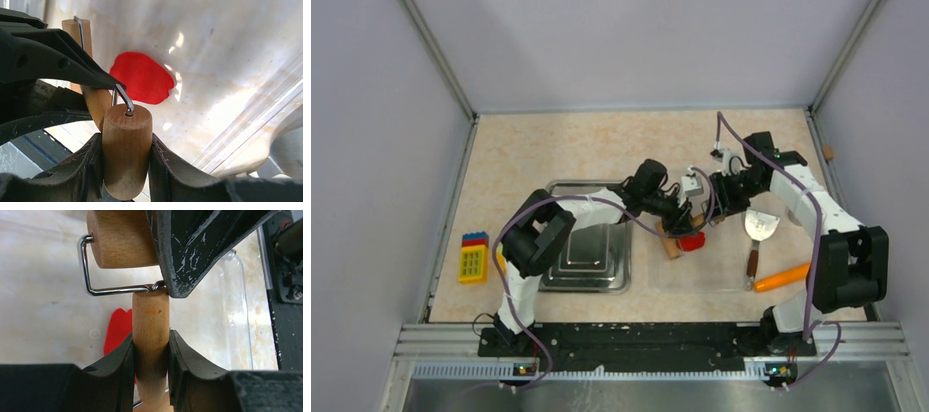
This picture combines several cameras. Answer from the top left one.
Teleop here, how wide is the barrel at (127, 121) so I can set the jaws? Give it in cm.
Answer:
2.7 cm.
Say the depth of the barrel at (127, 121). Give it in cm.
Answer:
10.4 cm.
Calculate the distance from the barrel at (127, 121) to the dough at (143, 77). Give it in cm.
Answer:
14.7 cm.
